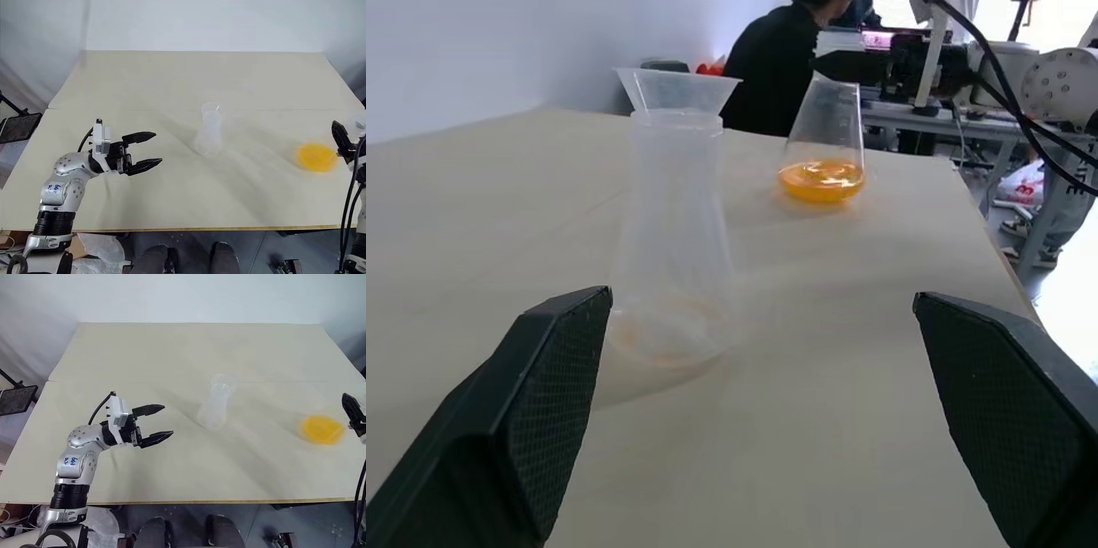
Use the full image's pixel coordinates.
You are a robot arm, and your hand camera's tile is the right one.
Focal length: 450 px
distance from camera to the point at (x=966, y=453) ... 8 centimetres.
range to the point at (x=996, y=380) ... 7 centimetres.
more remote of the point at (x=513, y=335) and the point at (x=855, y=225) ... The point at (x=855, y=225).
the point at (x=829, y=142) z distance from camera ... 44 centimetres.
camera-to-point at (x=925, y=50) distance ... 34 centimetres.
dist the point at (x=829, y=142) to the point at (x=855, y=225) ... 9 centimetres.
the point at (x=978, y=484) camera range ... 8 centimetres.
